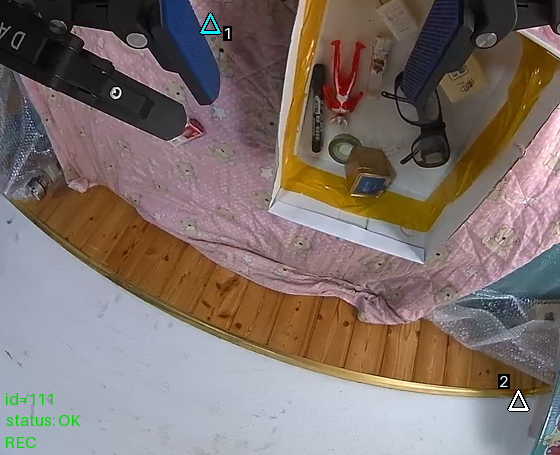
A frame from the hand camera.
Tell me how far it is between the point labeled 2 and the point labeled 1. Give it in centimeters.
115.3 cm
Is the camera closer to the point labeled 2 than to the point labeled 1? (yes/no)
no
